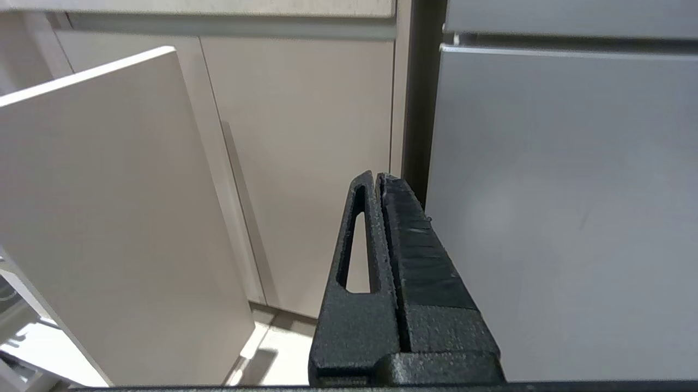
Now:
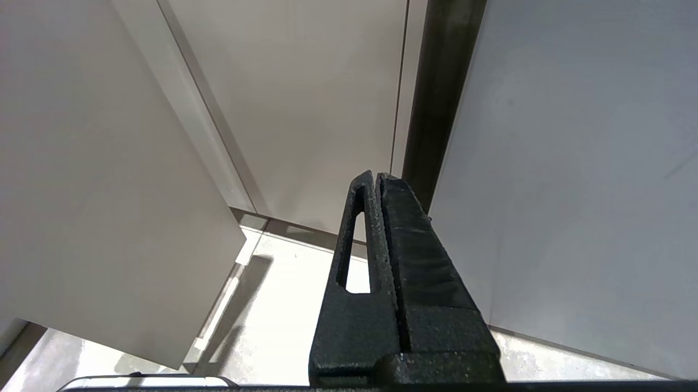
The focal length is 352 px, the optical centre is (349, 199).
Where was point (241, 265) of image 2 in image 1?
[246, 359]
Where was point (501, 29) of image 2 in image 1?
[442, 134]
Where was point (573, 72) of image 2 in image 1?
[491, 158]
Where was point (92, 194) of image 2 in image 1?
[154, 253]
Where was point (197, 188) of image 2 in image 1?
[224, 268]
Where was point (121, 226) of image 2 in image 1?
[165, 286]
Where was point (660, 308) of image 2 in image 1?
[630, 369]
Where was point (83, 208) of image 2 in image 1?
[145, 263]
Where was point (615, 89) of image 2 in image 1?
[519, 167]
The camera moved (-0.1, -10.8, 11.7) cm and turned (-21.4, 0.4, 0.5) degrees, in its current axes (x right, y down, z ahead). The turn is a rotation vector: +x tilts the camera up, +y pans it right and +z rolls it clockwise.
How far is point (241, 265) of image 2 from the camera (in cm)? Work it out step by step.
Match in image 1: (246, 359)
Lens distortion: small
Without the rotation = (246, 359) rotated by (21.4, -0.4, -0.5) degrees = (253, 219)
Disparity in y = 219 - 265 = -46 px
Pixels from centre = 219 - 199 = 20 px
Depth = (focal length * move down - pixels from centre * move ahead) / disparity = (352 * (-10.8) - 20 * 11.7) / (-46) = (-3801.6 - 234) / (-46) = -4035.6 / (-46) = 87.7 cm
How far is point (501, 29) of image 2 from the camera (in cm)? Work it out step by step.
Match in image 1: (442, 134)
Lens distortion: small
Without the rotation = (442, 134) rotated by (21.4, -0.4, -0.5) degrees = (453, -20)
Disparity in y = -20 - 29 = -49 px
Pixels from centre = -20 - 199 = -219 px
Depth = (focal length * move down - pixels from centre * move ahead) / disparity = (352 * (-10.8) - (-219) * 11.7) / (-49) = (-3801.6 - (-2562.3)) / (-49) = -1239.3 / (-49) = 25.3 cm
